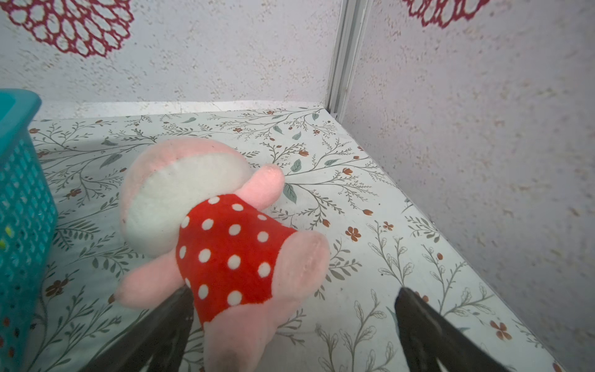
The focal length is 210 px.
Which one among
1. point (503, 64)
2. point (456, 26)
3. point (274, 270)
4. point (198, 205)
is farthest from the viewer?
point (456, 26)

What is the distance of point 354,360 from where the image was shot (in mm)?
150

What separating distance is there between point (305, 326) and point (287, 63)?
0.449 m

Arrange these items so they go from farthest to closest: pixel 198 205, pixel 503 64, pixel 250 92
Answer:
pixel 250 92
pixel 503 64
pixel 198 205

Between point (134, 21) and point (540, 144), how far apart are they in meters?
0.562

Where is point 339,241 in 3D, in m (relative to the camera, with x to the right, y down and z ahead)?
(0.046, 0.060, 0.222)

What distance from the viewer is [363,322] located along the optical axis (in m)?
0.167

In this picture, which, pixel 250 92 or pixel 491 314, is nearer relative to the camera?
pixel 491 314

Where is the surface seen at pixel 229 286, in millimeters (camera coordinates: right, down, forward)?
(-40, 59, 125)

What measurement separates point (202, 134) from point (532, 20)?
0.416 metres

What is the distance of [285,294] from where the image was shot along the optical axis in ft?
0.402

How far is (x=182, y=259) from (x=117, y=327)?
0.073 m

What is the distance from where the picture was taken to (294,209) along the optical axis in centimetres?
24.8

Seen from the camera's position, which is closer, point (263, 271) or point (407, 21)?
point (263, 271)

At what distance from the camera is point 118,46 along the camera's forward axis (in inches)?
13.78

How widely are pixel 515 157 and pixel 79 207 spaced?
468mm

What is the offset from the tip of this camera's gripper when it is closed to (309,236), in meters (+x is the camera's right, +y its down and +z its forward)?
(0.009, -0.018, 0.035)

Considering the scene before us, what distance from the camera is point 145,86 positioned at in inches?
15.50

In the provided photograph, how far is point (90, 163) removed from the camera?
273 mm

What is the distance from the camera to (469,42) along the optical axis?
0.814ft

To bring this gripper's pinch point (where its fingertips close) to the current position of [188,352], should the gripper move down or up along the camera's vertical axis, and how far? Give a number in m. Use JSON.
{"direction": "down", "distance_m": 0.061}

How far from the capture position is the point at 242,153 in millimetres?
322

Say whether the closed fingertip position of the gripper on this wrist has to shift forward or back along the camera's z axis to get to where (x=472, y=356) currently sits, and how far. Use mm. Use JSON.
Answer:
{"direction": "back", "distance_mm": 35}

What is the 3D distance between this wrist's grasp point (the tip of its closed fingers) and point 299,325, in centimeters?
8.8

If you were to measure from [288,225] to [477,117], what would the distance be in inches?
10.11

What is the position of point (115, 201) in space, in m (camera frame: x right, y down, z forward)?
(-0.202, 0.021, 0.232)

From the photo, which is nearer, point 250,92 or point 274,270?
point 274,270
